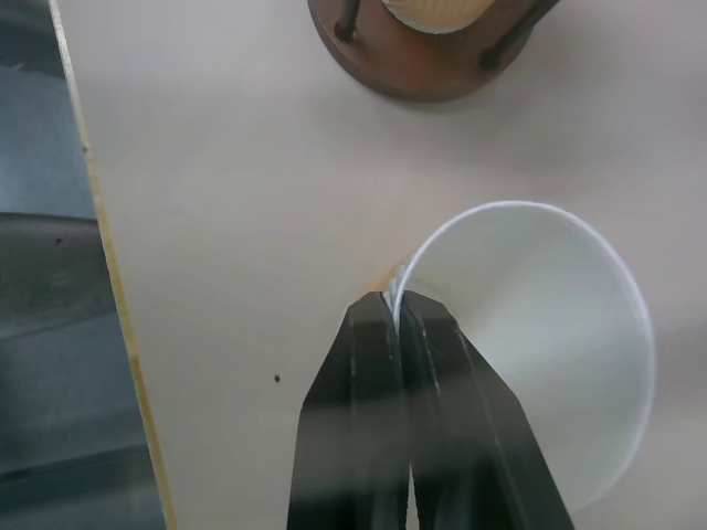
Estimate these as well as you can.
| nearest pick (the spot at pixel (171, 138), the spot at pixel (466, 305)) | the spot at pixel (466, 305) |
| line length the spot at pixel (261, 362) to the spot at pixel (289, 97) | 0.122 m |
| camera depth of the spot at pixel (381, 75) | 0.200 m |
